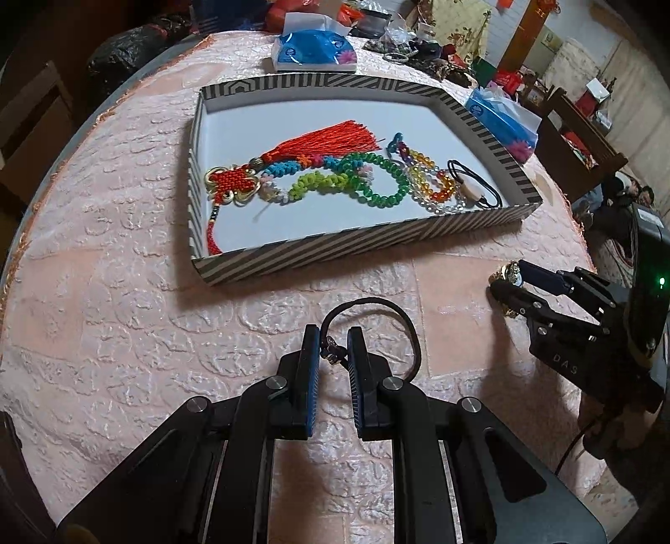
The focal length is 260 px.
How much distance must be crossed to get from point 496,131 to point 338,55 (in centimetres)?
27.6

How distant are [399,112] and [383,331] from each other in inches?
11.10

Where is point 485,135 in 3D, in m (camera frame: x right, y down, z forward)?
(0.200, -0.179, 0.254)

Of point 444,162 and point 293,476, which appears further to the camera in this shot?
point 444,162

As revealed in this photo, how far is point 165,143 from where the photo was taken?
0.673 ft

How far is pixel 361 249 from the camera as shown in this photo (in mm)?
171

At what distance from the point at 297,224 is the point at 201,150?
0.120 m

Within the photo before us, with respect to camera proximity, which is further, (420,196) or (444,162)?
(444,162)

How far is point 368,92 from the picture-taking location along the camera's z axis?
0.904 ft

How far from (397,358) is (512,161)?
26.8 cm

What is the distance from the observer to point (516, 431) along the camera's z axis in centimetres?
13.6

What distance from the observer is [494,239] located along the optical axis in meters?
0.214

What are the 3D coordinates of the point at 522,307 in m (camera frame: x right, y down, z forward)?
(0.143, 0.025, 0.154)

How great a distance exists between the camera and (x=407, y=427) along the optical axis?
6.1cm

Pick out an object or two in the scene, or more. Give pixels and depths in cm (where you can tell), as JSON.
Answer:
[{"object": "striped tray", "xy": [356, 249], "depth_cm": 16.9}, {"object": "red tassel knot", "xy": [318, 144], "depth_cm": 21.6}, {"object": "green bead bracelet", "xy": [377, 176]}]

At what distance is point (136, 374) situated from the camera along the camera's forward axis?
0.119 m

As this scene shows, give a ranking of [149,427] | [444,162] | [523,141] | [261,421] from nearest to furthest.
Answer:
[261,421], [149,427], [444,162], [523,141]

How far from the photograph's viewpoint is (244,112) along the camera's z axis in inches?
9.23
